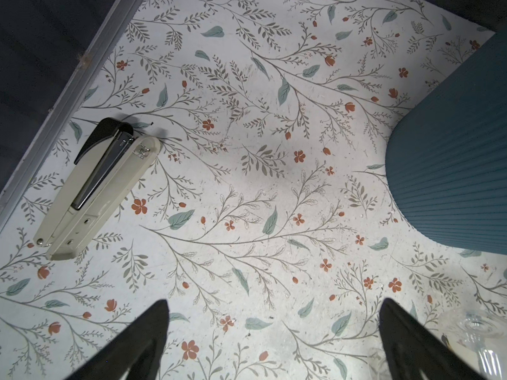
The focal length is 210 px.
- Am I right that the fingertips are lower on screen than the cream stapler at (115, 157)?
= yes
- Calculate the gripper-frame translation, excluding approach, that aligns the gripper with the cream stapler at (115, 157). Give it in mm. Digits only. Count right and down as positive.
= (-176, -10)
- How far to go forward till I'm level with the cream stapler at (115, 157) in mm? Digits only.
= 173
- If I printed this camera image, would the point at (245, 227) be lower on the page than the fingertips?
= no
